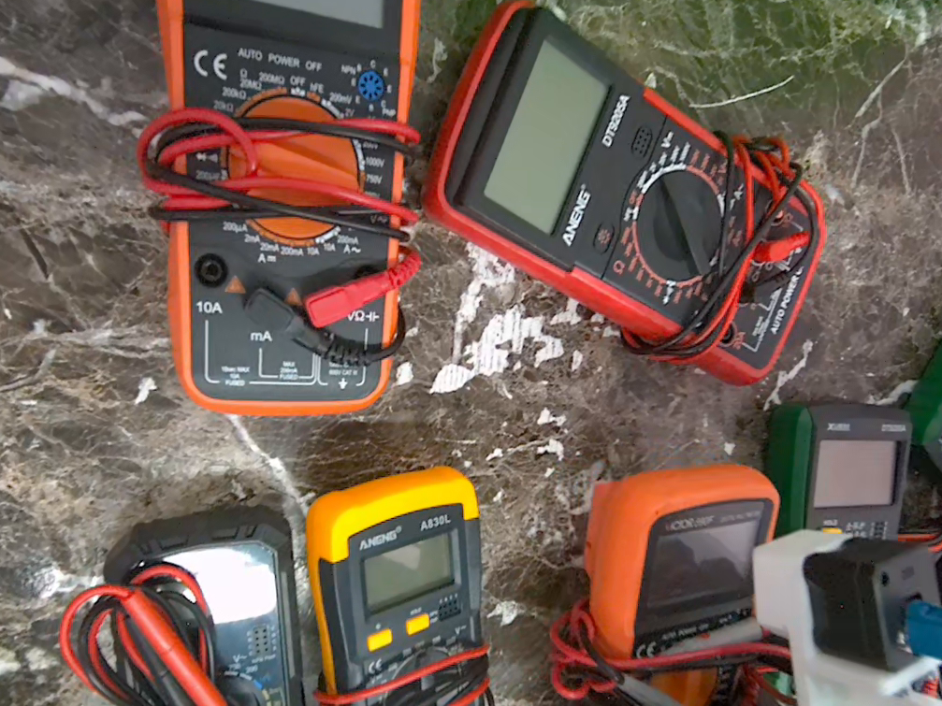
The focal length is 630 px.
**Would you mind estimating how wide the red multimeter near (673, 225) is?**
I'd put it at 8.5 cm.

